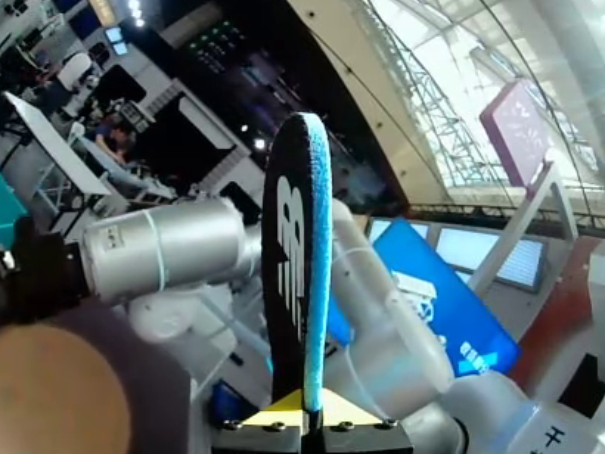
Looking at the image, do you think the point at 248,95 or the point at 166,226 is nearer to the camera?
the point at 166,226

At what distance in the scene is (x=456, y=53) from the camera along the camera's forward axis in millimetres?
4301

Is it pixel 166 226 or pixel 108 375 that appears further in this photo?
pixel 108 375

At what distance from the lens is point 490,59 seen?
375.9cm

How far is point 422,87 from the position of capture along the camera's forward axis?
17.115 ft

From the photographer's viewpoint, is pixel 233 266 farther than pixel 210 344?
No

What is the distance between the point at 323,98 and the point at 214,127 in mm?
2299

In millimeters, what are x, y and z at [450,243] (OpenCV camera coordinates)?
(1733, 161, 3372)

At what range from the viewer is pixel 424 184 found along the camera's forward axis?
19.518 feet

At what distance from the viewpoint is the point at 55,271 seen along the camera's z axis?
9.31 inches

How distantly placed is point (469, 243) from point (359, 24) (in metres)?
4.87

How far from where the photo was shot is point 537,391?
1.39 meters

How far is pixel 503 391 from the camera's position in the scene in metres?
0.40

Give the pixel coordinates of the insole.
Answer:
(297, 248)

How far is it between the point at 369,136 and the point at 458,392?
247.75 inches

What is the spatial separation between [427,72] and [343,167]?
8.603 feet

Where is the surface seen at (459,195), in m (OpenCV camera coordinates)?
(2.886, -0.664, 5.269)

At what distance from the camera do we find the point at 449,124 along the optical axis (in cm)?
511.0
